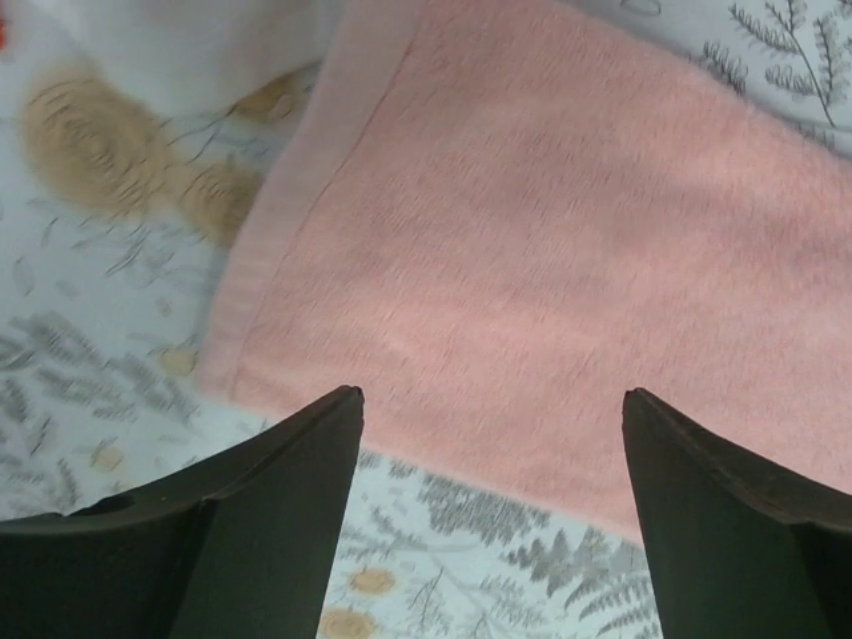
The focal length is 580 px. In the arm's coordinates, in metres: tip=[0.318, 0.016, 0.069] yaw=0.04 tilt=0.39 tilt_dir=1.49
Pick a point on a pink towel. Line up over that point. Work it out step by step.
Pink towel: at (547, 233)
Going straight down, the gripper lands at: (486, 297)
Gap right in the image ≈ 0.021 m
Gap up in the image ≈ 0.024 m
Image right, in the arm's axes = (cos(yaw), sin(yaw)) = (cos(0.04), sin(0.04)) = (0.999, 0.040)
Image up, in the arm's axes = (-sin(yaw), cos(yaw)) = (-0.040, 0.999)
Move = gap right * image right + gap up * image up = 0.021 * (0.999, 0.040) + 0.024 * (-0.040, 0.999) = (0.020, 0.025) m
Target = tip + move = (0.318, 0.016) + (0.020, 0.025) = (0.338, 0.041) m
Distance to move = sqrt(0.020^2 + 0.025^2) = 0.032 m
Lined up before moving (within 0.02 m)? 0.032 >= 0.02, so no
